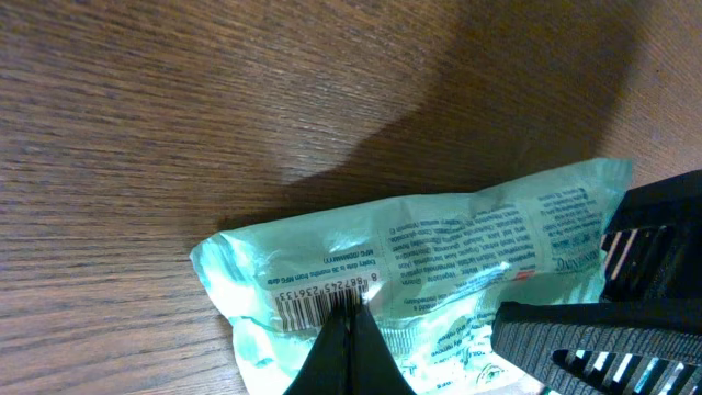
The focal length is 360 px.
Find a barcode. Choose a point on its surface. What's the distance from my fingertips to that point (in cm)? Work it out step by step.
Where the fingertips would meet: pixel (348, 324), depth ≈ 9.5 cm
Barcode: pixel (303, 307), depth ≈ 9.1 cm
Forward = object depth - fingertip depth = 9.1 - 9.5 = -0.4 cm
Right of the fingertips ≈ -1.1 cm
Down from the fingertips ≈ -0.6 cm
Distance = sqrt(forward^2 + right^2 + down^2) = sqrt((-0.4)^2 + (-1.1)^2 + (-0.6)^2) = 1.3 cm
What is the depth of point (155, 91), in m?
0.071
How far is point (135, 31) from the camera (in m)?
0.065
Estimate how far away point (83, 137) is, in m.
0.069
